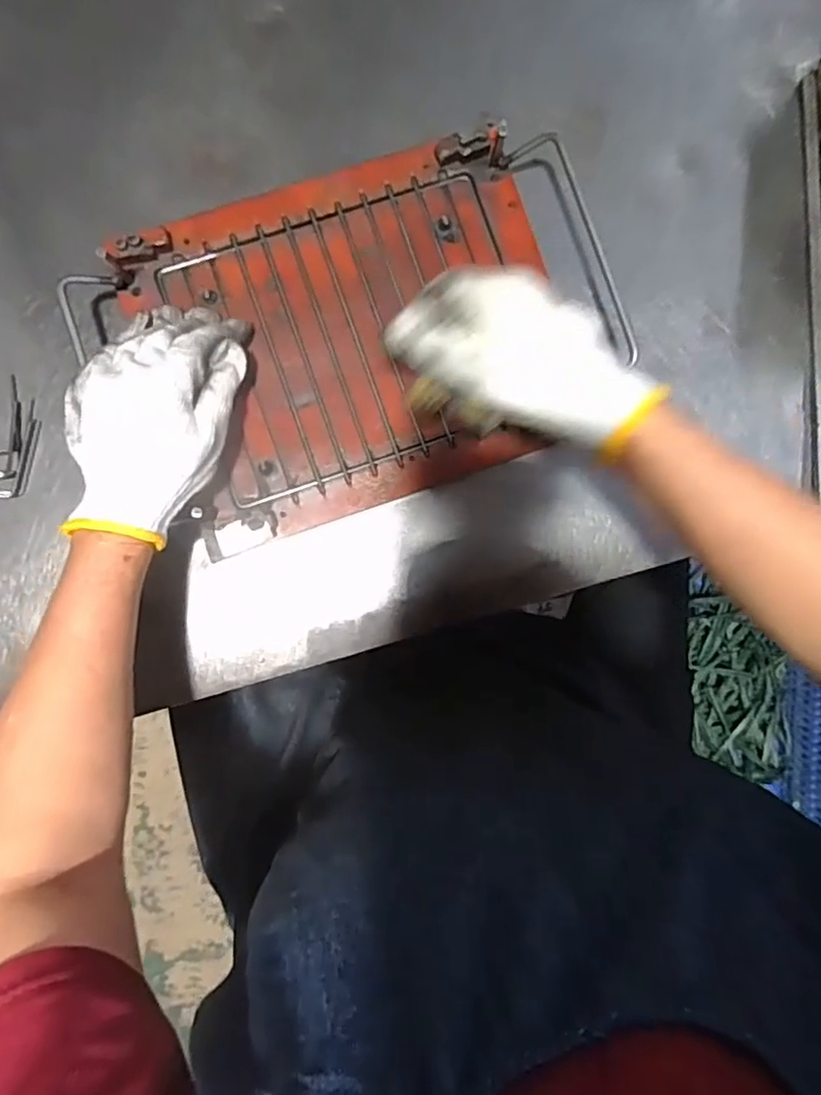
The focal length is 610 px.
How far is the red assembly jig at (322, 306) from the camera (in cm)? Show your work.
Endpoints: (121, 312), (517, 187)
Real span ~ 30.0 cm
Span in the image = sqrt((517 - 121)**2 + (312 - 187)**2) = 415 px
Depth = focal length * real span / span in the image = 610 * 30.0 / 415 = 44.1 cm
